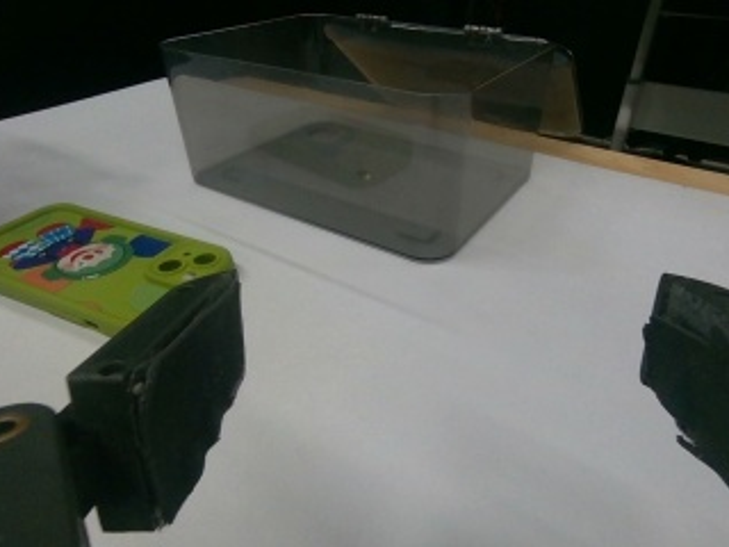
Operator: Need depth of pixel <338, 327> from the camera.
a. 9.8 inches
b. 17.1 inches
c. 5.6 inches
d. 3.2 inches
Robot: a. 9.8 inches
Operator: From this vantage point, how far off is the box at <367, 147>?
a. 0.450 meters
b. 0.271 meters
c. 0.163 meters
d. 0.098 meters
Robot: b. 0.271 meters
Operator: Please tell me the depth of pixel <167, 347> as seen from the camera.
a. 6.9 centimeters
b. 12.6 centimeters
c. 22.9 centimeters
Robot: a. 6.9 centimeters
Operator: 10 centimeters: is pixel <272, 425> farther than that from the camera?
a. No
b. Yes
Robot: b. Yes
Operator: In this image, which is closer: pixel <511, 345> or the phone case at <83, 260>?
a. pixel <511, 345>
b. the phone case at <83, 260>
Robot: a. pixel <511, 345>
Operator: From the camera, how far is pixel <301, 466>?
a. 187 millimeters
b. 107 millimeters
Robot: a. 187 millimeters
